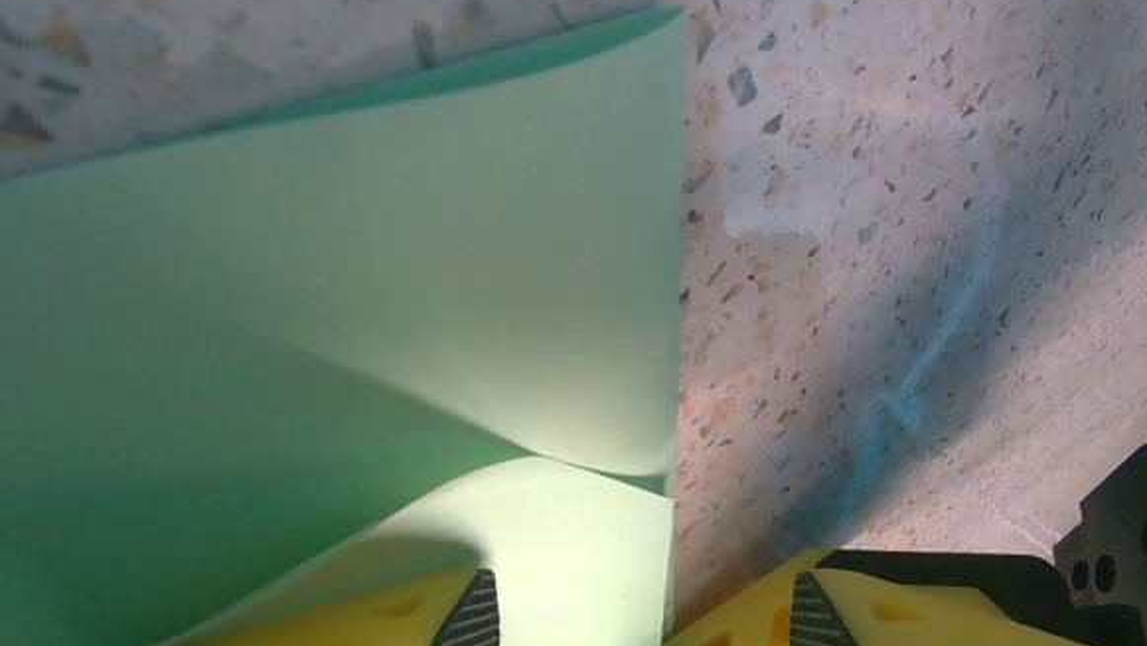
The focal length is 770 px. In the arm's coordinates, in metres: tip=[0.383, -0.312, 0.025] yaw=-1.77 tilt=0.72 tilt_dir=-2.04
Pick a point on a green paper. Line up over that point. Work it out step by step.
Green paper: pixel (279, 324)
Going straight down, the gripper lands at: (584, 540)
Gap right in the image ~ -0.026 m
Gap up in the image ~ 0.048 m
Image right, in the arm's axes = (cos(yaw), sin(yaw)) = (cos(-1.77), sin(-1.77)) = (-0.198, -0.980)
Image up, in the arm's axes = (-sin(yaw), cos(yaw)) = (0.980, -0.198)
Move = gap right * image right + gap up * image up = -0.026 * (-0.198, -0.980) + 0.048 * (0.980, -0.198) = (0.052, 0.016) m
New position = tip + move = (0.383, -0.312) + (0.052, 0.016) = (0.435, -0.296) m
Length of the move = sqrt(0.052**2 + 0.016**2) = 0.054 m
Lined up before the move (within 0.02 m)? 0.054 >= 0.02, so no
